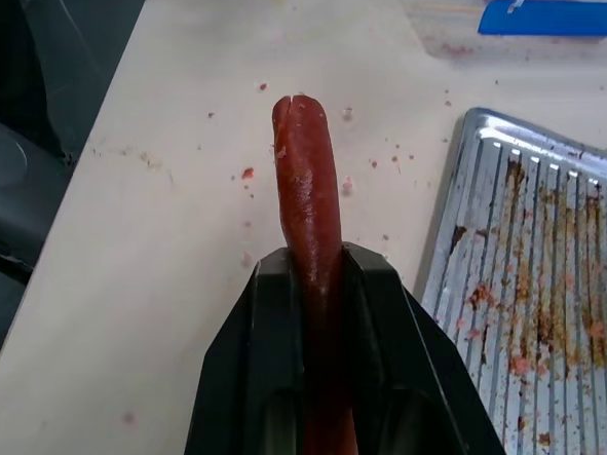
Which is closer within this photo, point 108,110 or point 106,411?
point 106,411

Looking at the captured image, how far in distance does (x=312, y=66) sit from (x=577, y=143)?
17.8 centimetres

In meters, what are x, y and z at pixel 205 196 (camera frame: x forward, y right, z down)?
(0.204, -0.050, -0.016)

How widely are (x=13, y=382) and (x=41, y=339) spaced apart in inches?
0.66

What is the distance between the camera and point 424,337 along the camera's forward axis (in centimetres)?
6.6

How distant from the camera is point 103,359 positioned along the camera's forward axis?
0.506 feet

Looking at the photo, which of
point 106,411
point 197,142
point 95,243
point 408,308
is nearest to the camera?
point 408,308

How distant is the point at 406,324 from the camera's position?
0.215ft

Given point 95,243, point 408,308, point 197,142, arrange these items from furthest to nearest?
point 197,142 > point 95,243 > point 408,308

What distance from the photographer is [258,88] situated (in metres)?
0.253

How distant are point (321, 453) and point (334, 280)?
0.033 m

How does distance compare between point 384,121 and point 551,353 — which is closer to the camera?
point 551,353

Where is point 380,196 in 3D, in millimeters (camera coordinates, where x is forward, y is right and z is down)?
(221, 42, -17)

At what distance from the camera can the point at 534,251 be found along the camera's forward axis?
0.216 m

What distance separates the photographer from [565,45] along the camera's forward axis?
33.0 centimetres

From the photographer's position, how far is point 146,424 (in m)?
0.144

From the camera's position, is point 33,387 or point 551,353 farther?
point 551,353

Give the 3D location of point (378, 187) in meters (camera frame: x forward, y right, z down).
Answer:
(0.224, 0.041, -0.022)

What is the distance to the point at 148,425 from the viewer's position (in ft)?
0.473

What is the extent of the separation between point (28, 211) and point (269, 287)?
391 millimetres

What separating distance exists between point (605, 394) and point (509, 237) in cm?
8.2

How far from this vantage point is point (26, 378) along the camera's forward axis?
14.7 centimetres

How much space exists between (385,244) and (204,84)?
0.487 feet
